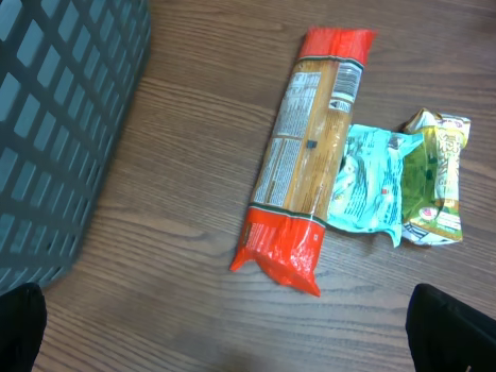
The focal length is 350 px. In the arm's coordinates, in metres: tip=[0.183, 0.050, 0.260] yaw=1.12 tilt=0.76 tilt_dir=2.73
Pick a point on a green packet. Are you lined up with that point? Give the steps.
Green packet: pixel (432, 224)
Where the gripper would land if lowered straight down: (228, 294)
Offset right in the image ~ 0.188 m
Offset up in the image ~ 0.061 m
Image right, in the arm's axes = (cos(yaw), sin(yaw)) = (cos(1.12), sin(1.12)) = (0.436, 0.900)
Image up, in the arm's axes = (-sin(yaw), cos(yaw)) = (-0.900, 0.436)
Move = offset right * image right + offset up * image up = 0.188 * (0.436, 0.900) + 0.061 * (-0.900, 0.436) = (0.027, 0.196) m
New position = tip + move = (0.183, 0.050) + (0.027, 0.196) = (0.210, 0.246) m
Length of the move = sqrt(0.027**2 + 0.196**2) = 0.198 m
Lined up (within 0.02 m)? 0.198 >= 0.02, so no
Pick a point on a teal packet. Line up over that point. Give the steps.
Teal packet: pixel (363, 210)
Where the gripper would land if lowered straight down: (228, 294)
Offset right in the image ~ 0.133 m
Offset up in the image ~ 0.078 m
Image right, in the arm's axes = (cos(yaw), sin(yaw)) = (cos(1.12), sin(1.12)) = (0.436, 0.900)
Image up, in the arm's axes = (-sin(yaw), cos(yaw)) = (-0.900, 0.436)
Move = offset right * image right + offset up * image up = 0.133 * (0.436, 0.900) + 0.078 * (-0.900, 0.436) = (-0.012, 0.154) m
New position = tip + move = (0.183, 0.050) + (-0.012, 0.154) = (0.171, 0.204) m
Length of the move = sqrt((-0.012)**2 + 0.154**2) = 0.154 m
Lined up already (within 0.02 m)? 0.154 >= 0.02, so no
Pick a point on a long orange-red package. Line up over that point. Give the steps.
Long orange-red package: pixel (284, 229)
Where the gripper would land if lowered straight down: (228, 294)
Offset right in the image ~ 0.054 m
Offset up in the image ~ 0.059 m
Image right, in the arm's axes = (cos(yaw), sin(yaw)) = (cos(1.12), sin(1.12)) = (0.436, 0.900)
Image up, in the arm's axes = (-sin(yaw), cos(yaw)) = (-0.900, 0.436)
Move = offset right * image right + offset up * image up = 0.054 * (0.436, 0.900) + 0.059 * (-0.900, 0.436) = (-0.030, 0.074) m
New position = tip + move = (0.183, 0.050) + (-0.030, 0.074) = (0.153, 0.124) m
Length of the move = sqrt((-0.030)**2 + 0.074**2) = 0.080 m
Lined up already (within 0.02 m)? 0.080 >= 0.02, so no
